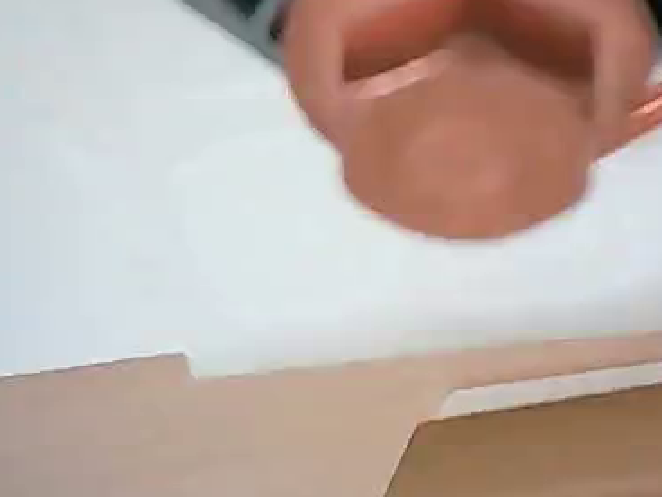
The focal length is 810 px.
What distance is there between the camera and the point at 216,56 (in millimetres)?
255

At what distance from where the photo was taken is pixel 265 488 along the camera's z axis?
0.31 meters

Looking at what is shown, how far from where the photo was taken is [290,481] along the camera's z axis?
0.30 m

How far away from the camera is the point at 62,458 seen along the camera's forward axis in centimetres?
30.3

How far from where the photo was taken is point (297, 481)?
1.000ft

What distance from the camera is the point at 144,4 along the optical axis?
0.25m

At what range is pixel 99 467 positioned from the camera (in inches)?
11.95

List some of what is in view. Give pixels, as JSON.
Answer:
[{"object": "box", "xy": [580, 454]}]

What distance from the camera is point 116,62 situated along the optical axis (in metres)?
0.26
